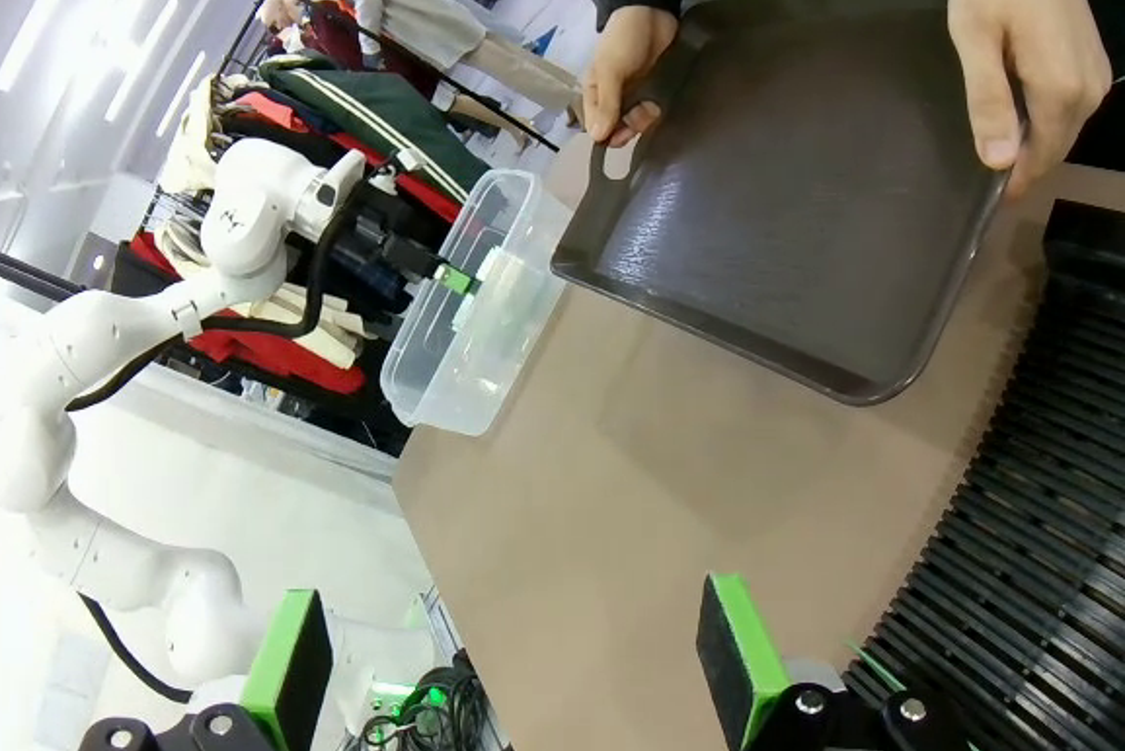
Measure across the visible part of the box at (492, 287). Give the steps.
Real size ≈ 29.9 cm
Endpoints: (419, 425), (544, 191)
Size in the image = √((544 − 419)² + (425 − 191)²) = 265 px
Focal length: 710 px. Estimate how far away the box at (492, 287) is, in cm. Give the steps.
Depth = focal length × real size ÷ size in the image = 710 × 29.9 ÷ 265 = 80.1 cm
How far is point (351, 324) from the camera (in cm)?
201.6
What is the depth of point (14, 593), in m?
1.75
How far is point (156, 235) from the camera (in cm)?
187.6
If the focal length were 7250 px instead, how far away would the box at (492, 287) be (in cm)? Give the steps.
Depth = focal length × real size ÷ size in the image = 7250 × 29.9 ÷ 265 = 818.0 cm
